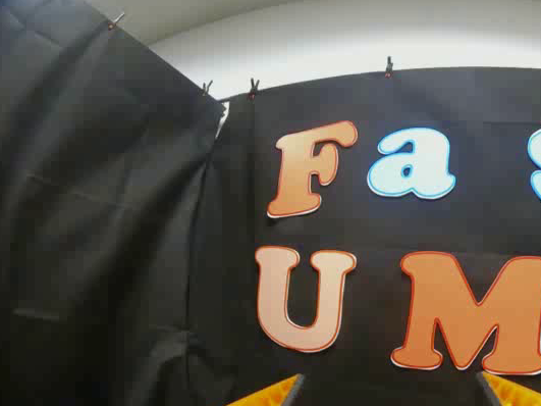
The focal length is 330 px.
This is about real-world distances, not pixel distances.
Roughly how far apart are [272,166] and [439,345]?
73.5 centimetres

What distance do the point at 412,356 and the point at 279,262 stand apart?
445mm

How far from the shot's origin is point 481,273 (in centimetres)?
58.4

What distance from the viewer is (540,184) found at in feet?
1.824

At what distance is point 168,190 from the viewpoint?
41.31 inches

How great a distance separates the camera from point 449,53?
3.444 ft

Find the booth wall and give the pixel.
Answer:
[91, 248]

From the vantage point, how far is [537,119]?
59.5 centimetres

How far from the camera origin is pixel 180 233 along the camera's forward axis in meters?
1.078

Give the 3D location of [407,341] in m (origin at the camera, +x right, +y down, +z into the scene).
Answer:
(0.288, 0.356, 0.640)

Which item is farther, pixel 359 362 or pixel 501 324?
pixel 359 362

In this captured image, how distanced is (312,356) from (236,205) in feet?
1.845

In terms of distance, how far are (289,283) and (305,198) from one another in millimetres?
264

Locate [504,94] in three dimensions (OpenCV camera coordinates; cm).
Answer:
(56.2, -34.9, 66.4)

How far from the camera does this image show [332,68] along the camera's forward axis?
129.2cm

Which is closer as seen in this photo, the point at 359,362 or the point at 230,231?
the point at 359,362

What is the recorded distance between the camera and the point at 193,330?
1.025 metres

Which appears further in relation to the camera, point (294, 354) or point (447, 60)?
point (447, 60)
